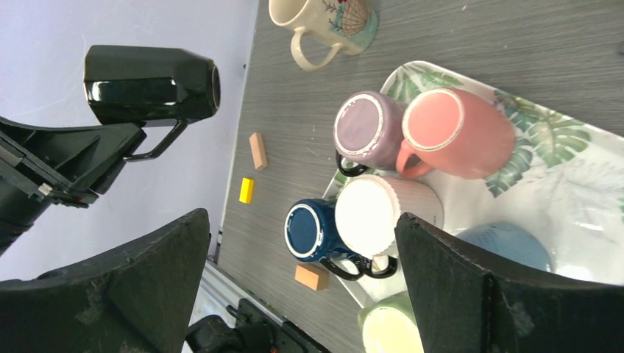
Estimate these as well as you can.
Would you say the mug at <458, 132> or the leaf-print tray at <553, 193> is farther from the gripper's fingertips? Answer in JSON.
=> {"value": "leaf-print tray"}
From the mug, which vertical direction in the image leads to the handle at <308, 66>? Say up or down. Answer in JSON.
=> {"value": "up"}
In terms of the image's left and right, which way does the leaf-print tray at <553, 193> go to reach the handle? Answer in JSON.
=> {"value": "left"}
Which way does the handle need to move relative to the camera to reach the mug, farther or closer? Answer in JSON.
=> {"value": "closer"}
